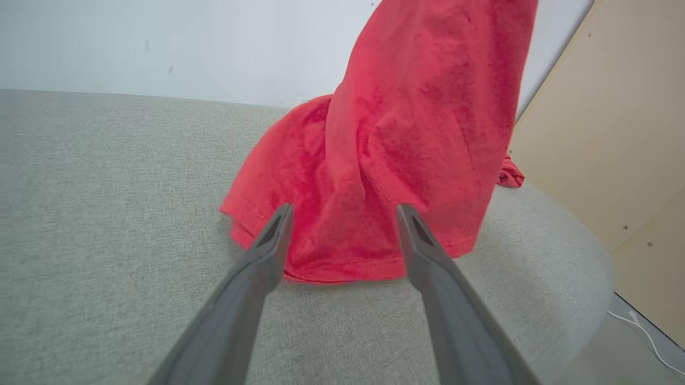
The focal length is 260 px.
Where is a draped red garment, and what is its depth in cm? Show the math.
Position in the image: (395, 161)
Endpoints: (339, 85), (489, 199)
Apparent size = sqrt((489 - 339)**2 + (199 - 85)**2) = 188 px
Real size ~ 14.4 cm
Distance from the camera = focal length * real size / apparent size = 260 * 14.4 / 188 = 19.9 cm
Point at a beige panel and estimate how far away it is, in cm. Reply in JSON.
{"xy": [615, 133], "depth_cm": 77.1}
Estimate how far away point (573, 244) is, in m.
0.38
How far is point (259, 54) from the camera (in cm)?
48.5
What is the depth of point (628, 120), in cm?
74.2
